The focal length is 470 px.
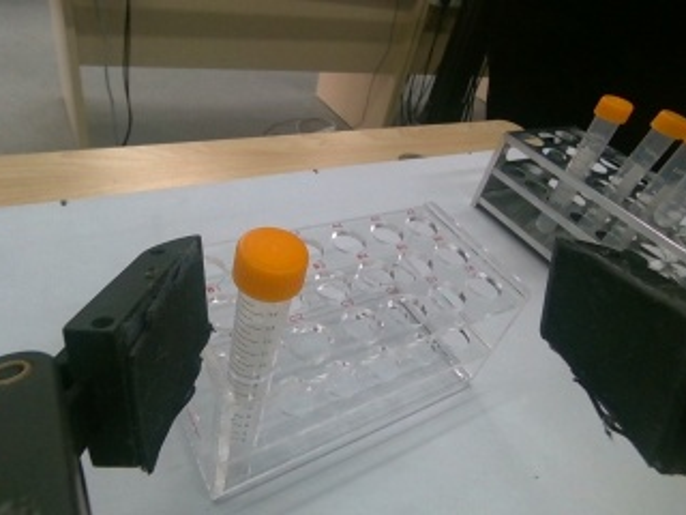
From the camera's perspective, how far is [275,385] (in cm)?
16.1

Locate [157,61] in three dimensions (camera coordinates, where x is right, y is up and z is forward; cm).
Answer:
(-57.0, 60.3, 140.4)

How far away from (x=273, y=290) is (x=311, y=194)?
26.3 centimetres

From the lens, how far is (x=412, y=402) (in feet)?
0.82

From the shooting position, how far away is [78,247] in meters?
0.28

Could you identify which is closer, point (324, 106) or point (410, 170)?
point (410, 170)

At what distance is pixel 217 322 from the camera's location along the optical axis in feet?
0.56

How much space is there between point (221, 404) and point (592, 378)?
10.5 cm

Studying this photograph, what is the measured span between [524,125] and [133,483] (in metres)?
1.48

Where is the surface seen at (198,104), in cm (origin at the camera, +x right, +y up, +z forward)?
(-65.1, 68.8, 206.4)

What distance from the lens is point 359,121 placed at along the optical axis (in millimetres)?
2010

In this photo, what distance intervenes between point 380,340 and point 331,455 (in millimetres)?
70

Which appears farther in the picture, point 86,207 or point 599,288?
point 86,207

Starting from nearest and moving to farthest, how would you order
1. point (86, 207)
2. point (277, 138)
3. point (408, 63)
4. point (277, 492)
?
point (277, 492), point (86, 207), point (277, 138), point (408, 63)

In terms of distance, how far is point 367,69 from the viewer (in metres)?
1.75

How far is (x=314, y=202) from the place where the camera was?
0.37 m

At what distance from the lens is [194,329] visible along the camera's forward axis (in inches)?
3.49

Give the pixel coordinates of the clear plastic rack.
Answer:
(389, 312)
